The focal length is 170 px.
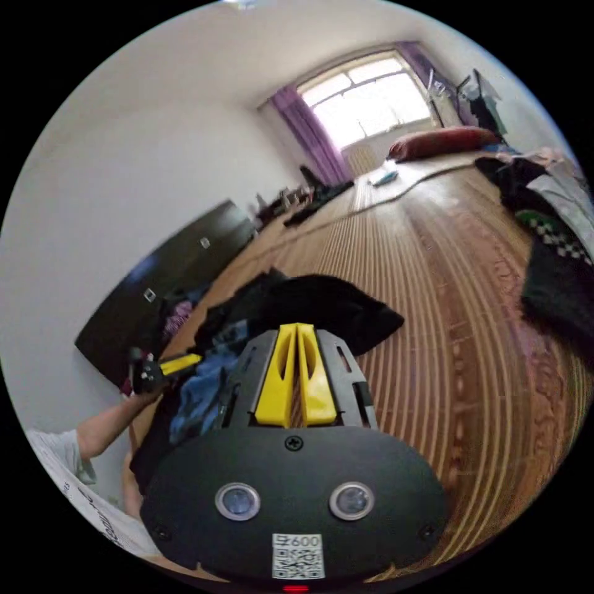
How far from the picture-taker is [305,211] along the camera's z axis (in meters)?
0.993

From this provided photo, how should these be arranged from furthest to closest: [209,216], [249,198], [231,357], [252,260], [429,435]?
[249,198], [209,216], [252,260], [231,357], [429,435]

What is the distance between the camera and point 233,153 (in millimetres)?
2007

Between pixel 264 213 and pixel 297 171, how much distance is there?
218.2cm

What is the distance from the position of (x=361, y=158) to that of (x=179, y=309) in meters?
4.261

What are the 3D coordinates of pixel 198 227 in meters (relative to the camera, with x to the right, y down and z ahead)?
(-0.993, -0.793, 1.563)

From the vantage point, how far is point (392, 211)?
44.9 centimetres

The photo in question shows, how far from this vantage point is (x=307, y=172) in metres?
3.394

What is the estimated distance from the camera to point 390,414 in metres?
0.151

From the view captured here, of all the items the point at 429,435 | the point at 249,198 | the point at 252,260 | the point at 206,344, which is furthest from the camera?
the point at 249,198

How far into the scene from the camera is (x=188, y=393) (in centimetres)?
37.6

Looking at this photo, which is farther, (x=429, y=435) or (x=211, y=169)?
(x=211, y=169)

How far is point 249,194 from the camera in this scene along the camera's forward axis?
2.180 m

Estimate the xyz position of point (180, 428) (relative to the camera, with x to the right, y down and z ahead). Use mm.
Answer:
(-277, 303, 309)

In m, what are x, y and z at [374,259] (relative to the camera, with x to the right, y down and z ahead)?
(0.172, -0.095, 0.347)

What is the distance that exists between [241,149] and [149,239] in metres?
2.228

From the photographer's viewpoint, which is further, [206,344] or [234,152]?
[234,152]

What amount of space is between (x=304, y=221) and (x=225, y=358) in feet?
2.872

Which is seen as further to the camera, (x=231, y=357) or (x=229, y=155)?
(x=229, y=155)

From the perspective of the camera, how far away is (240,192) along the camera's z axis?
2062mm

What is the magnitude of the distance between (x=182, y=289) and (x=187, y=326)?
18.69 inches

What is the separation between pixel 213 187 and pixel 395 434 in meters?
2.507

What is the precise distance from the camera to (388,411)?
155mm
